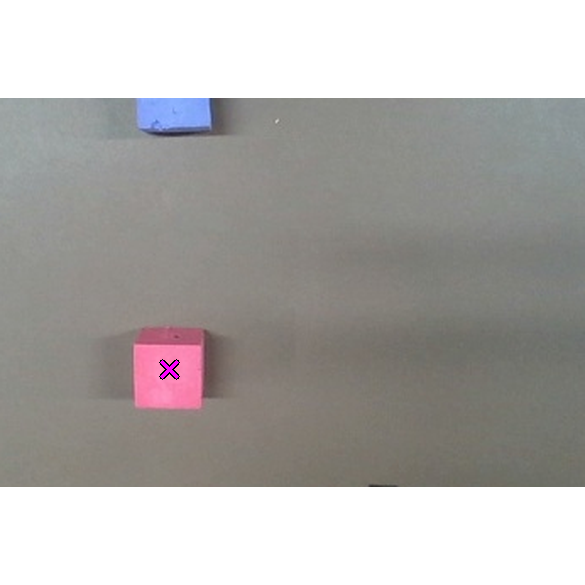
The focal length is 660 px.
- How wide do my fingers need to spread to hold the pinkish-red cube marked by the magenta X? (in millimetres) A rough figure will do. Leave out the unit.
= 64
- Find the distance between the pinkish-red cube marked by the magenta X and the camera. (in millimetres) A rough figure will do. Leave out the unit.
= 580
